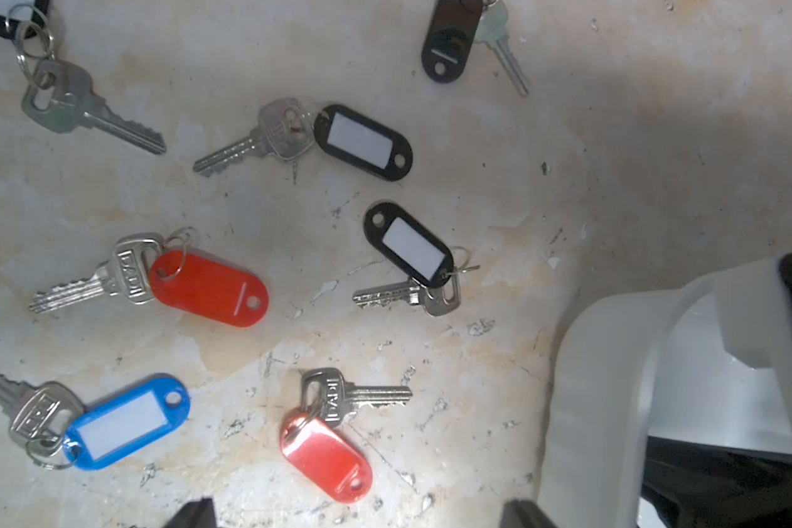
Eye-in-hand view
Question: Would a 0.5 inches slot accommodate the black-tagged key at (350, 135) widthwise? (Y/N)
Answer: N

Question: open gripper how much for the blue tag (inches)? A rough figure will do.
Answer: 1 inch

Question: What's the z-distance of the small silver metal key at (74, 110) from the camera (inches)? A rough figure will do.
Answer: 7 inches

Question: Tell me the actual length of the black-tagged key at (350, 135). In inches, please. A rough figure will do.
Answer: 2 inches

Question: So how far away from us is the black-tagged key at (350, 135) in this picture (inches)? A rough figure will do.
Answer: 8 inches

